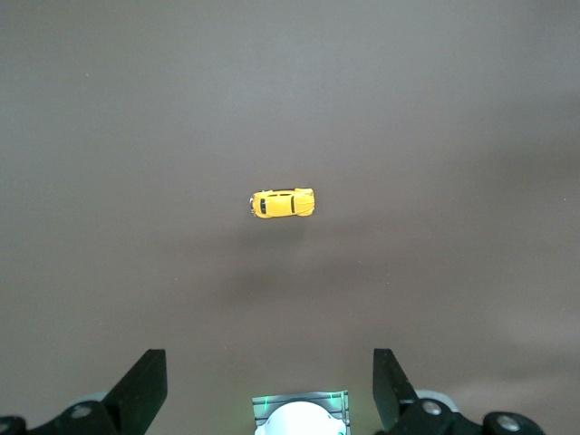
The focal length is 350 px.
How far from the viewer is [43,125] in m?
0.581

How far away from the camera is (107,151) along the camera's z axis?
593 mm

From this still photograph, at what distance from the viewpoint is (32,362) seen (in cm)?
68.0

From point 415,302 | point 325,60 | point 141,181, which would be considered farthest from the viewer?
point 415,302

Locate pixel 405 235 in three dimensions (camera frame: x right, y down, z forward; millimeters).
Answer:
(205, 25, 637)

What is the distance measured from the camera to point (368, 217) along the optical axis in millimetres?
628

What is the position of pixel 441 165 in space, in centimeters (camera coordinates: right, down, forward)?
(25.9, -9.8, 60.9)

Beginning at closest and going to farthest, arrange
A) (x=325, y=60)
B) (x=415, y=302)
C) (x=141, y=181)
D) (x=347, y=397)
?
(x=325, y=60) < (x=141, y=181) < (x=415, y=302) < (x=347, y=397)

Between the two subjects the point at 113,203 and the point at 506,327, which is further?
the point at 506,327

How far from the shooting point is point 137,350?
67.9 cm

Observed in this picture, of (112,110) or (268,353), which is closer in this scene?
(112,110)

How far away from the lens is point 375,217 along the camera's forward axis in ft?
2.060

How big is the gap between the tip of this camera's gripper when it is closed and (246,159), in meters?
0.473

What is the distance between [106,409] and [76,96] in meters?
0.609

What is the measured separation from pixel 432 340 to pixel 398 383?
0.642 metres

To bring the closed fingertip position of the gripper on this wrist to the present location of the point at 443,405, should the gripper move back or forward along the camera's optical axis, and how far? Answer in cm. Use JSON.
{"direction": "back", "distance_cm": 6.2}

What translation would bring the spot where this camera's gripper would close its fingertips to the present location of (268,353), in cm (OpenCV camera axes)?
(-3.7, 19.7, 52.2)

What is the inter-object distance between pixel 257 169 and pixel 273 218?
0.090 metres

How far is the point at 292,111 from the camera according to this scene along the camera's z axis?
584 mm

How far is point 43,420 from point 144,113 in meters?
0.654

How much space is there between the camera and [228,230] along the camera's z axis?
0.628 m

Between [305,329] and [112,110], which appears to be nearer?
[112,110]

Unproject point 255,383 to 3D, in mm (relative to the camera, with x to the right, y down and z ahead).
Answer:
(-75, 325, 701)

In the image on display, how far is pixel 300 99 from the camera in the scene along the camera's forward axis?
22.83 inches

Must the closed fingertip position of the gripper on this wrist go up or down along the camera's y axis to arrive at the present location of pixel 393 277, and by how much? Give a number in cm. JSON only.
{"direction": "down", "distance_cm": 4.3}

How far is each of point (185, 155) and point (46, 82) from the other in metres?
0.247

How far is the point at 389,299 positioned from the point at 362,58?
43.0 centimetres
